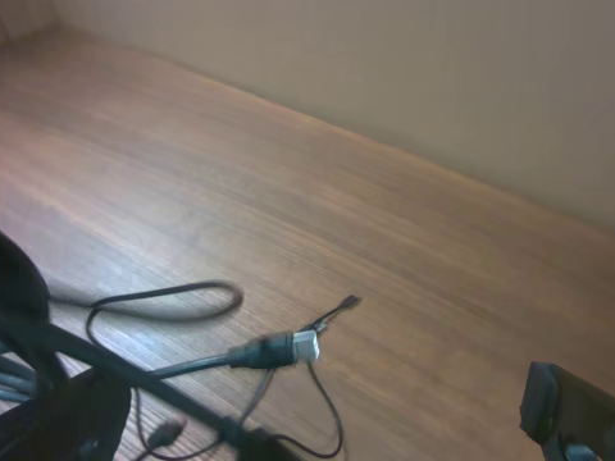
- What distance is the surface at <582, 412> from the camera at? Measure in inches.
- 2.9 in
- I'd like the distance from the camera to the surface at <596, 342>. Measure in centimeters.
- 46.3 cm
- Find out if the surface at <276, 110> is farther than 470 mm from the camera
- yep
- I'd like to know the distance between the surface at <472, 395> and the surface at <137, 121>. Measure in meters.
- 0.653 m
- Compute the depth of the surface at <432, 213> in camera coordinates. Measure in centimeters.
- 59.1 cm
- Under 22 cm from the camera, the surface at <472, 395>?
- nope
